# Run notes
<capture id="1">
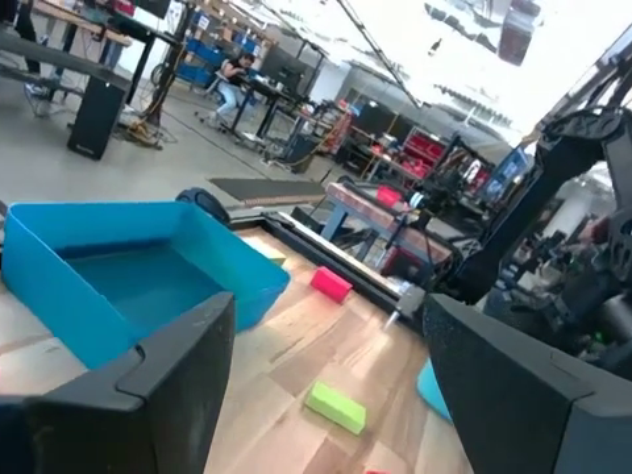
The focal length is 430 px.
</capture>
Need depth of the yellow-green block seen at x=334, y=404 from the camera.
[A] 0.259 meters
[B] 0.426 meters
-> B
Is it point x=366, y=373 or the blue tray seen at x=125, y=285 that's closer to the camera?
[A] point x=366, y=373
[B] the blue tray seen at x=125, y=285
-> B
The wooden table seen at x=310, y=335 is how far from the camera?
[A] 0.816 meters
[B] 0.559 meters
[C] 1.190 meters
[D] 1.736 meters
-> B
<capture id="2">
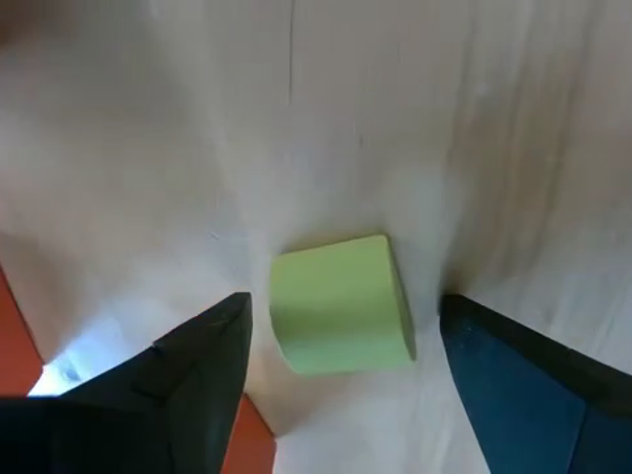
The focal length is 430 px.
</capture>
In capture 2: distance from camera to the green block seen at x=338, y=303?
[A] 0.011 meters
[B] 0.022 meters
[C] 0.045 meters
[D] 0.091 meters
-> D
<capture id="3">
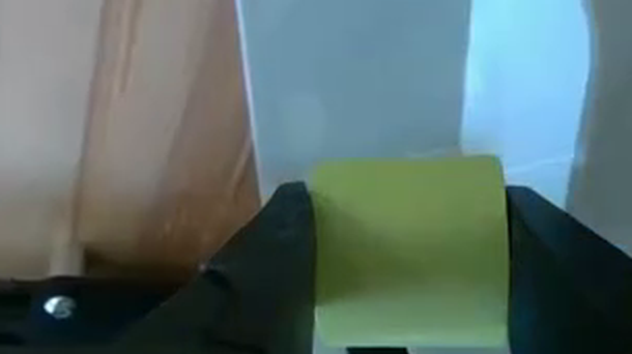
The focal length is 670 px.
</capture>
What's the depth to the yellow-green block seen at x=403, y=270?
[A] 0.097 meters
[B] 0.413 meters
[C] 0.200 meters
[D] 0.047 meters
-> A
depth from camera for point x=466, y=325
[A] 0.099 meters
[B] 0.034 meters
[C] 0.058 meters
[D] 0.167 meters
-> A
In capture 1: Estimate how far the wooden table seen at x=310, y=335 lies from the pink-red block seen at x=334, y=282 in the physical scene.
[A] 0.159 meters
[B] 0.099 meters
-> A
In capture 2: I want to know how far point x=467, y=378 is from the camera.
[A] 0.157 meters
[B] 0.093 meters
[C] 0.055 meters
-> B
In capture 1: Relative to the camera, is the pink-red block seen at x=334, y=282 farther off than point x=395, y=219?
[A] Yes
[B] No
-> B
